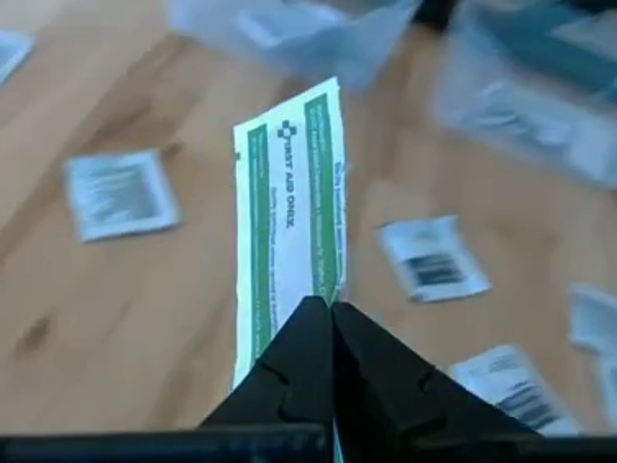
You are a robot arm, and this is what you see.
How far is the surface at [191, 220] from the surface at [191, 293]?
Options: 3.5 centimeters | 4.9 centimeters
4.9 centimeters
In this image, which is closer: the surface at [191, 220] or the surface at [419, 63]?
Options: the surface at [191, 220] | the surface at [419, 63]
the surface at [191, 220]
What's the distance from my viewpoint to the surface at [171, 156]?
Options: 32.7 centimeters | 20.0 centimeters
32.7 centimeters
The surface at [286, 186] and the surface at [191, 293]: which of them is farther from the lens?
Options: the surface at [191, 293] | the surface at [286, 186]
the surface at [191, 293]
